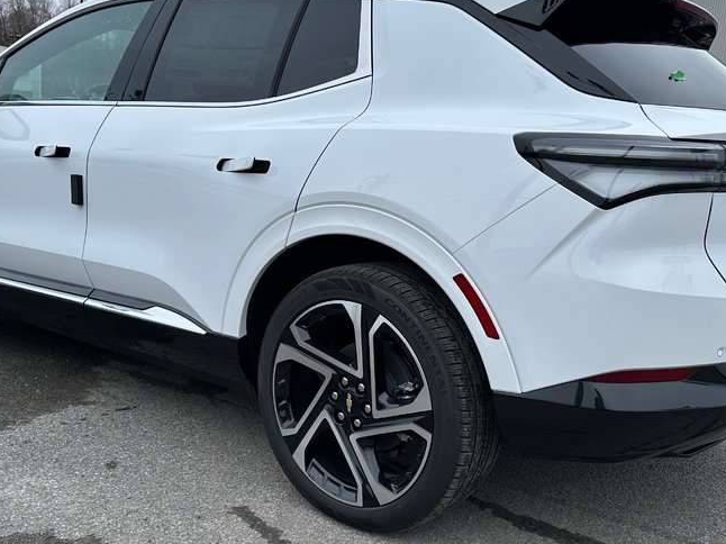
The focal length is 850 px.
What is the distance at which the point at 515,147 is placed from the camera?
2234mm

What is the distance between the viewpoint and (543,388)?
7.39 ft

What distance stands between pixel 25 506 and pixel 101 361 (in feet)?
5.51

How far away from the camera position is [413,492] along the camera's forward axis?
2.52m

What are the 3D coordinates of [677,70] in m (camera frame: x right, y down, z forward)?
(0.97, -0.62, 2.66)

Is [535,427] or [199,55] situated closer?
[535,427]

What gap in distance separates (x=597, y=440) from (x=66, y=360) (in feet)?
10.1

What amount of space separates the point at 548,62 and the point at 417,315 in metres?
0.80

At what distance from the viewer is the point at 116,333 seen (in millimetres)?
3381

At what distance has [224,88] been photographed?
10.2ft

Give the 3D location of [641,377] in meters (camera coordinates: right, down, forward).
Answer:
(0.72, 0.27, 2.19)

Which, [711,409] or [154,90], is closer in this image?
[711,409]

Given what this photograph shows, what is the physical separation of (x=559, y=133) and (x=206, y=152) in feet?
4.25

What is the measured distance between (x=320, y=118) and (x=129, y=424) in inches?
64.4

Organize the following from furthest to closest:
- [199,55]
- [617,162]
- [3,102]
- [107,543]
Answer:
[3,102], [199,55], [107,543], [617,162]

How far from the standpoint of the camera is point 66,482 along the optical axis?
9.77 ft

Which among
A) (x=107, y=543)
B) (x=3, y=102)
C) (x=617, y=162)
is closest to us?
(x=617, y=162)

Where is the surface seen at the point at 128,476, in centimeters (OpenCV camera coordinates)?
(-85, 74, 306)

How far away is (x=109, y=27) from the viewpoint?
12.1 feet

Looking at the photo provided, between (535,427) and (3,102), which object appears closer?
(535,427)

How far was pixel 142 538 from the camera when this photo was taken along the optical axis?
2.61 meters

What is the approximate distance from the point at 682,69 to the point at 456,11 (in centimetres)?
75

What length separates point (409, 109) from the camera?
2561 mm
